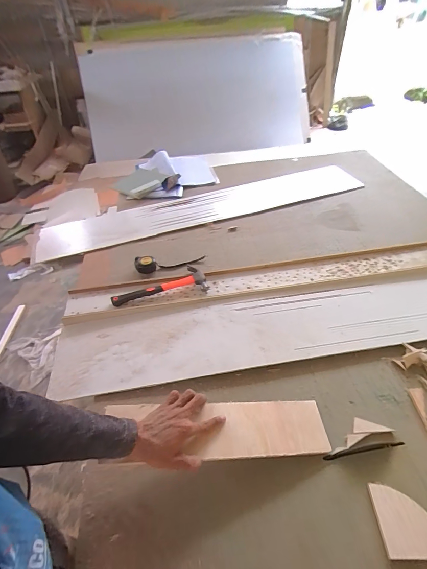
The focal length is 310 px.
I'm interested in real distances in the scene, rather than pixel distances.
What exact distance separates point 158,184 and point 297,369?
0.94m

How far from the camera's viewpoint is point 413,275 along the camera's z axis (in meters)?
0.88

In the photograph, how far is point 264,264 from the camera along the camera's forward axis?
0.94 metres

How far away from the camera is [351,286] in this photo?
0.86 m

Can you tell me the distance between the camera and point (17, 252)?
2.21 m

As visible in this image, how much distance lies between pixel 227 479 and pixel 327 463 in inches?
7.27

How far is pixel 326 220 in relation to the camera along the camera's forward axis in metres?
1.11

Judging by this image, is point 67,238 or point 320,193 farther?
point 320,193

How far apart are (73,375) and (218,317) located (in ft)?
1.20

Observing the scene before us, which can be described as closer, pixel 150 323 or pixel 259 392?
pixel 259 392

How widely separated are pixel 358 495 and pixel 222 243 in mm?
739

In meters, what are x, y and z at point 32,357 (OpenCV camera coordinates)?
(-0.942, 0.382, 1.636)

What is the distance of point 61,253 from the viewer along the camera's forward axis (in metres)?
1.07

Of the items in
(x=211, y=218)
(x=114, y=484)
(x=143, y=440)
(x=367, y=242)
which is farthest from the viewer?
(x=211, y=218)

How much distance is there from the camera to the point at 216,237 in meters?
1.07

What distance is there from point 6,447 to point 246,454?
37.1 centimetres

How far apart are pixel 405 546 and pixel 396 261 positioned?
0.69 metres

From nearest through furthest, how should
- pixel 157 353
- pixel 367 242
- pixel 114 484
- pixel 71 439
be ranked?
pixel 71 439
pixel 114 484
pixel 157 353
pixel 367 242

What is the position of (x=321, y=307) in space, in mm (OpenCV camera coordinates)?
(280, 59, 817)

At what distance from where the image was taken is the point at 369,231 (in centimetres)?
105.7

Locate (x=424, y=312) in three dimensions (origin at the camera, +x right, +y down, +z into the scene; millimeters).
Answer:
(529, 70, 786)

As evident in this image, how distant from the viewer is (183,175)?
4.391ft
